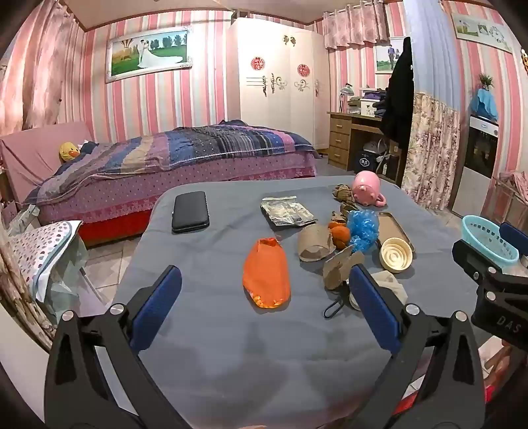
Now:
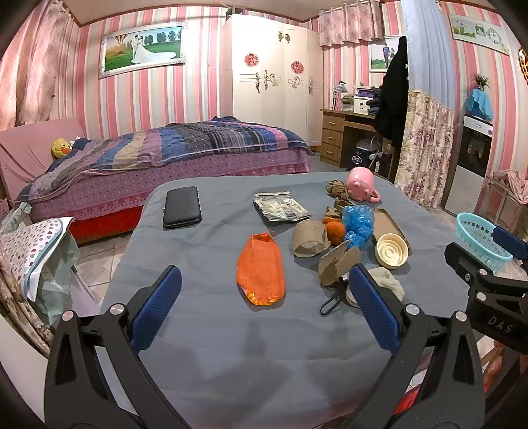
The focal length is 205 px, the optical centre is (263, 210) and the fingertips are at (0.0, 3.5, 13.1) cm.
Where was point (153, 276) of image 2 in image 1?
[155, 277]
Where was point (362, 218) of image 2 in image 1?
[366, 222]
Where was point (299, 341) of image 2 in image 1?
[302, 343]
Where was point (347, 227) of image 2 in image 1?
[352, 232]
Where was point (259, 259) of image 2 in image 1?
[265, 263]
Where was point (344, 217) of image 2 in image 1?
[349, 222]
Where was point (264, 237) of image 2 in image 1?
[270, 241]
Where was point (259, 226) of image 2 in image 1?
[265, 231]
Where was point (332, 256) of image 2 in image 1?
[337, 261]
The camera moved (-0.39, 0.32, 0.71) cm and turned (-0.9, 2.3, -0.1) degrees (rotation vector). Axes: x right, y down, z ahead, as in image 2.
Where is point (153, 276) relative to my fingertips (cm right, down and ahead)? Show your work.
In image 1: (155, 277)
Lens distortion: too large to triangulate
Estimated depth ≈ 26.4 cm
Right of the camera ≈ -16.6 cm
Down from the camera ≈ 9.9 cm
From the fingertips = (right, down, depth) − fingertips = (-16.6, 9.9, 26.4) − (0.0, 3.5, 13.1) = (-16.6, 6.4, 13.3) cm
Between the fingers? no
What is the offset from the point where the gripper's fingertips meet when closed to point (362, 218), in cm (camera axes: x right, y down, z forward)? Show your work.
In image 1: (366, 222)
Lens distortion: small
With the camera's turn undone = (366, 222) rotated by (0.9, -2.3, 0.1) degrees = (356, 219)
Shift in x = 356 − 362 = -6 px, too small to triangulate
Estimated depth ≈ 31.5 cm
Right of the camera ≈ 16.5 cm
Down from the camera ≈ 1.4 cm
From the fingertips = (right, down, depth) − fingertips = (16.5, 1.4, 31.5) − (0.0, 3.5, 13.1) = (16.5, -2.1, 18.4) cm
Between the fingers? no
